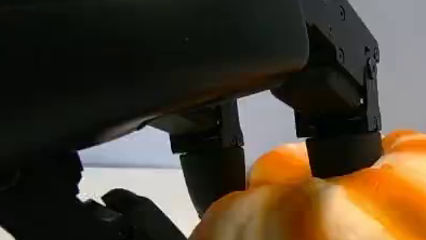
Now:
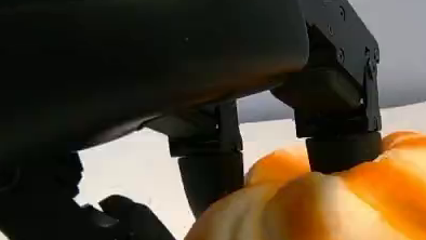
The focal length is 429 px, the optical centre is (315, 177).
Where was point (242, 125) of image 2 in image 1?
hidden
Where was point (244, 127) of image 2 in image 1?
hidden
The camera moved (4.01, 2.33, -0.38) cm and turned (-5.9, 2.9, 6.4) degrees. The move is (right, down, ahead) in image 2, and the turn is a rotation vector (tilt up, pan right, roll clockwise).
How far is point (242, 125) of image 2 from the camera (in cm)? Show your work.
Match in image 1: hidden, so can't triangulate
Depth by eye ≈ 45.7 cm
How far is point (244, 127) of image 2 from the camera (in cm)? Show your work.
Match in image 1: hidden, so can't triangulate
Depth by eye ≈ 45.6 cm
